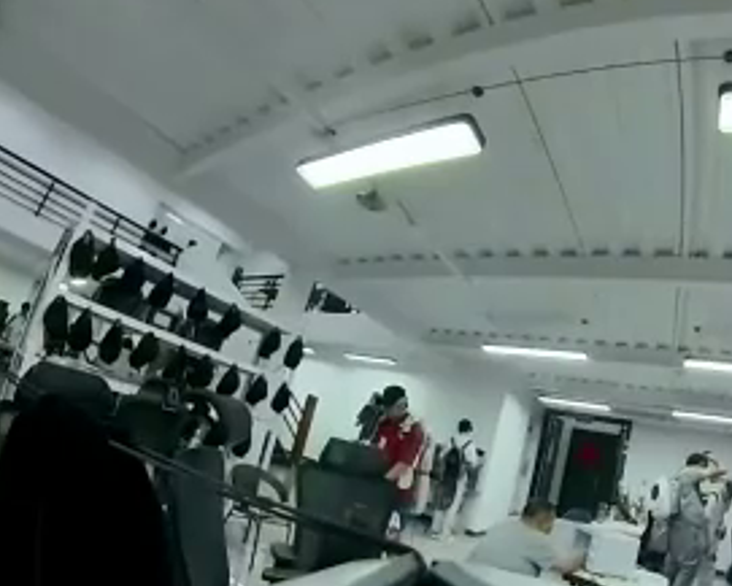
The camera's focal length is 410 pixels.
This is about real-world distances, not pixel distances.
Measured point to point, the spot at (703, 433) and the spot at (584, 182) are thirteen feet apart.
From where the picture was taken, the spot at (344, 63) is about seven feet away.
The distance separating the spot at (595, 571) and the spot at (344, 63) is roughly eleven feet.
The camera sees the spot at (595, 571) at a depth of six feet.
